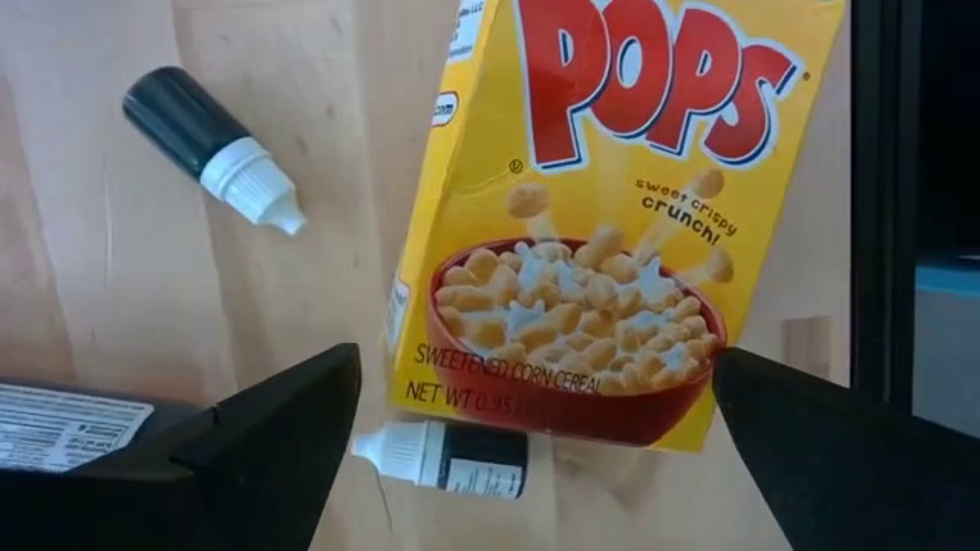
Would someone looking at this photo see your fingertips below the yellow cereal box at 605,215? yes
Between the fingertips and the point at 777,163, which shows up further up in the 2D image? the point at 777,163
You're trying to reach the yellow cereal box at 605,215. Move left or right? right
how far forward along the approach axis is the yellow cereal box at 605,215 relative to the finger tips 6 mm
